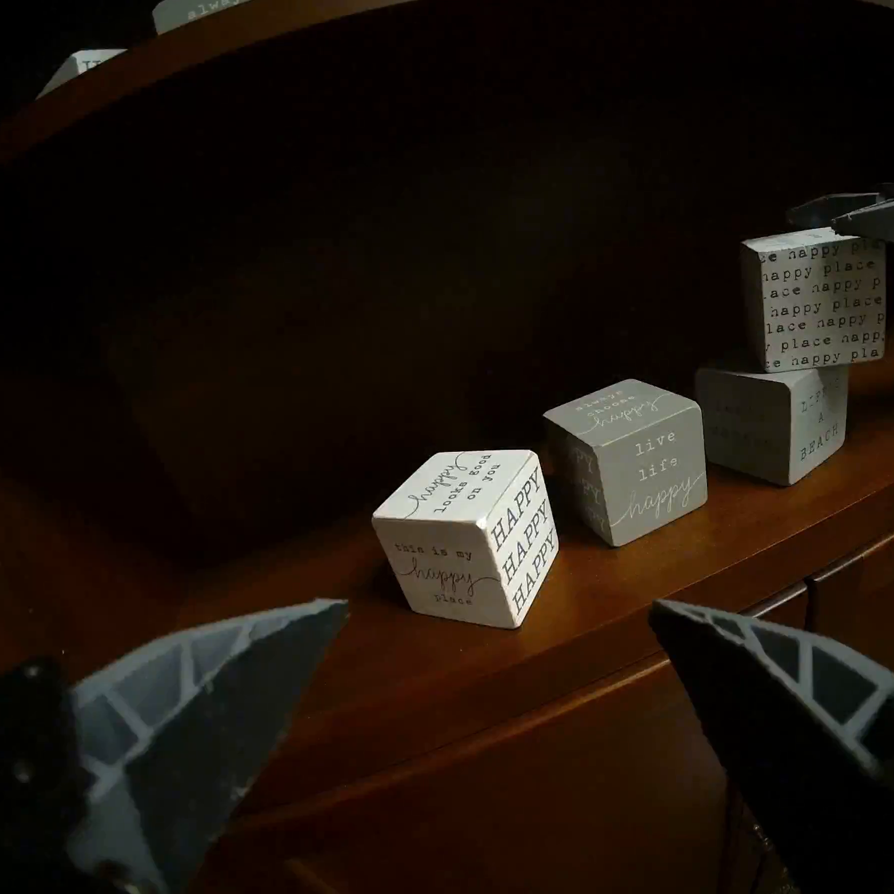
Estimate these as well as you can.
- sensor-to-cube at column 466, row 531 distance (centimetres): 24.9
- the cube at column 466, row 531 aperture needed (centimetres): 11.0
